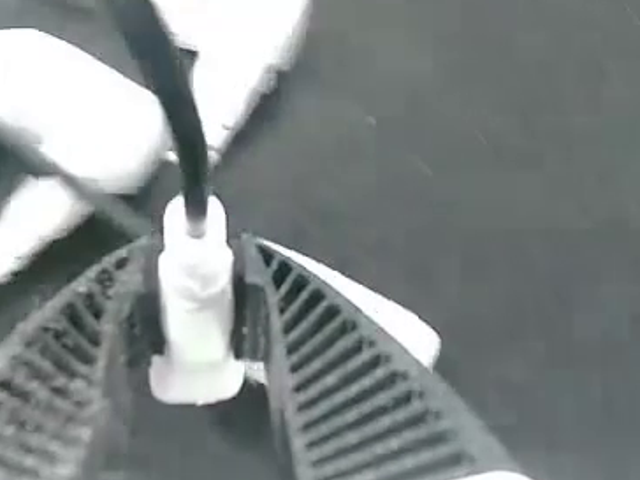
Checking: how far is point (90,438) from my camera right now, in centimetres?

8.9 cm.

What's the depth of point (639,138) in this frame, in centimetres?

26.0 cm.

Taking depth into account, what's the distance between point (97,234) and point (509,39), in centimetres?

14.9 cm.

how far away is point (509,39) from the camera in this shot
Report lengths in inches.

10.5 in.

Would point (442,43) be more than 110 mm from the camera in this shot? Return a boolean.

True

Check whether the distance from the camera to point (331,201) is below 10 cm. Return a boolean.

False

